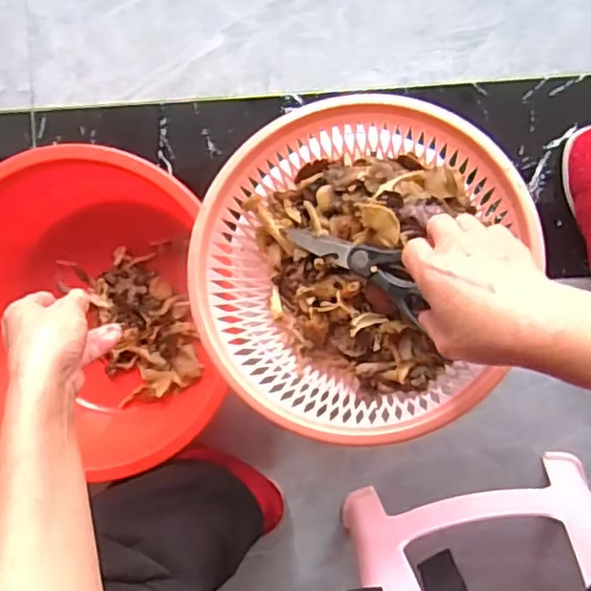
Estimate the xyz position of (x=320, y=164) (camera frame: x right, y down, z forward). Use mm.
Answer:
(24, -123, 584)

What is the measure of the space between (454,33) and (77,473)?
66.0cm

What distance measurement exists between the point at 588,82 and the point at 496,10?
140 millimetres

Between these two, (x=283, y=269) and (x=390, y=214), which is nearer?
(x=390, y=214)

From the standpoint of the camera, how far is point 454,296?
386 millimetres

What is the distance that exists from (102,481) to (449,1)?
689 millimetres

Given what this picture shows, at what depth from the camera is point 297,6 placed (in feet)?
2.548

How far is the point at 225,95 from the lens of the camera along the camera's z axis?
0.789 metres

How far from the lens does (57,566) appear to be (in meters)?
0.365

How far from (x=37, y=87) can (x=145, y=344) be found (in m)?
0.373

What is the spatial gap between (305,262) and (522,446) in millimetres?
412

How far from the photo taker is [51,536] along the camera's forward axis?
36.9cm

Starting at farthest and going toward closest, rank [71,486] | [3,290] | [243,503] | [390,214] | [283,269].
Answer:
[3,290]
[243,503]
[283,269]
[390,214]
[71,486]

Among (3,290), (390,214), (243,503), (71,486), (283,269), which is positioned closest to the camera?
(71,486)

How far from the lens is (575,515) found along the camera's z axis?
655 millimetres

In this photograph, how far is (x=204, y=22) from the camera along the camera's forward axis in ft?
2.608

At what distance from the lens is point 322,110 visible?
0.532 m

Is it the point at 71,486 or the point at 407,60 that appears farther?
the point at 407,60

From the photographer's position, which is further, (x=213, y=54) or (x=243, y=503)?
(x=213, y=54)

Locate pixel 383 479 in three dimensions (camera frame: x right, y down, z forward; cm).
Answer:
(11.6, 24.2, 81.2)

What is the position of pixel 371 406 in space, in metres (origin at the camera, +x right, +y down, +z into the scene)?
(0.067, 0.099, 0.549)

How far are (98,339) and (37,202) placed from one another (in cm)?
31.0

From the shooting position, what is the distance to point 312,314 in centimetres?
57.3
